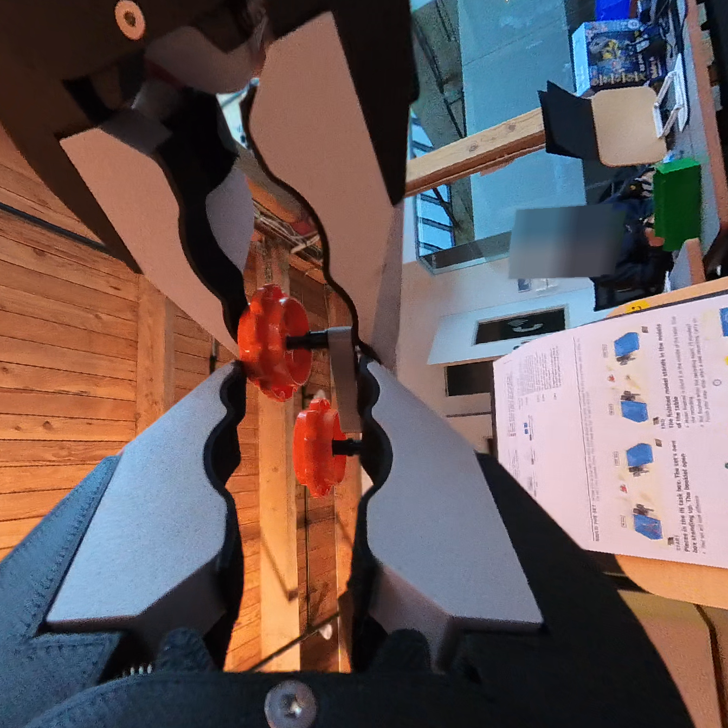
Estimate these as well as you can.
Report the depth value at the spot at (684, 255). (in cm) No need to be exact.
161 cm
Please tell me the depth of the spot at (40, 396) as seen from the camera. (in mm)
2064 mm
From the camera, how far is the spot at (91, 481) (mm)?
79 mm
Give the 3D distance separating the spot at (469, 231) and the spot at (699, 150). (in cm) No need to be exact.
325 cm
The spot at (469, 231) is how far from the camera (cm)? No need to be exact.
488 cm
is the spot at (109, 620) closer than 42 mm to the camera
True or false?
False
